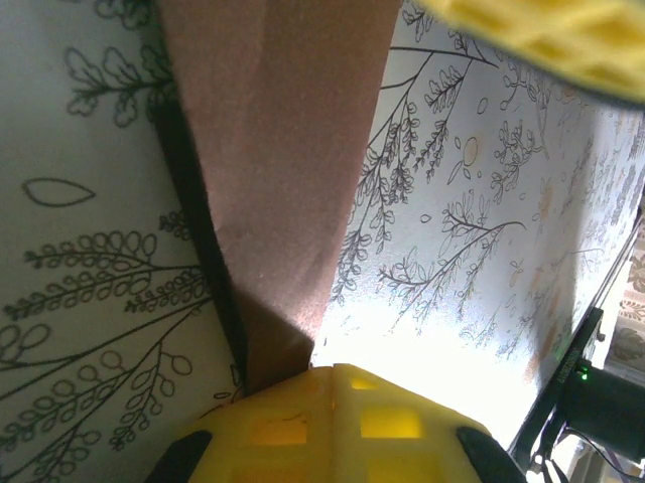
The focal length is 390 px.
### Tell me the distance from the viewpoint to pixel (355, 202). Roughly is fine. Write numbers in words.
Nine centimetres.

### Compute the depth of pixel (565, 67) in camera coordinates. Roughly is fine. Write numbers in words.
Six centimetres.

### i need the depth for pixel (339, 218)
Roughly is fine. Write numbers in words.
Eight centimetres.

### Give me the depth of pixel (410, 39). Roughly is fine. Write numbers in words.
Nine centimetres.

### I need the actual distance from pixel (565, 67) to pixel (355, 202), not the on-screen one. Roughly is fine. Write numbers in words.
Four centimetres.

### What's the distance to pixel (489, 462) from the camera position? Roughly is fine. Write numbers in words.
Six centimetres.

